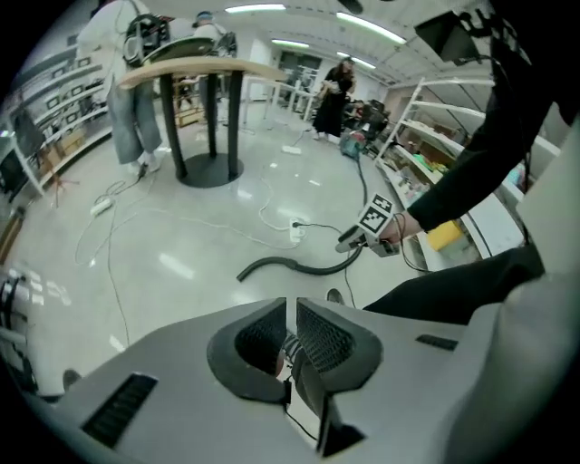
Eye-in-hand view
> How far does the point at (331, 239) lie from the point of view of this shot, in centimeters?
I'd estimate 90.0 centimeters.
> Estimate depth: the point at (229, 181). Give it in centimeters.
Approximately 97.1 centimeters.
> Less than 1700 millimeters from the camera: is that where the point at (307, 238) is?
yes
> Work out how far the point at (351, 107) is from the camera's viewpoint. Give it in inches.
The point at (351, 107) sits about 109.8 inches away.
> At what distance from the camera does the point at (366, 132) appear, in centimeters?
Somewhere near 244.0 centimeters.
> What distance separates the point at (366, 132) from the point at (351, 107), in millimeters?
Somewhere around 1209 millimeters.
